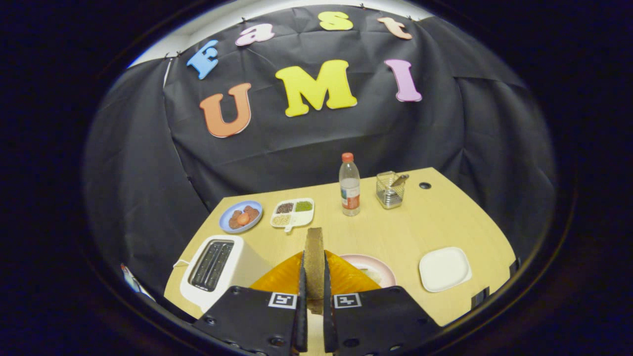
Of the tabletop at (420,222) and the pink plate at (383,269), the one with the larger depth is the tabletop.
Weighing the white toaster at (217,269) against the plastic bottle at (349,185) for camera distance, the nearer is the white toaster.
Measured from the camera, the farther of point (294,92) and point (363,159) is point (363,159).
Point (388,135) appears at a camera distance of 778 millimetres.
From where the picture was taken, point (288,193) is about 756 millimetres away.
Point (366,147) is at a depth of 810 millimetres.
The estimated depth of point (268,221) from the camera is 565 millimetres.
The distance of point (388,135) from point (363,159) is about 210 millimetres.
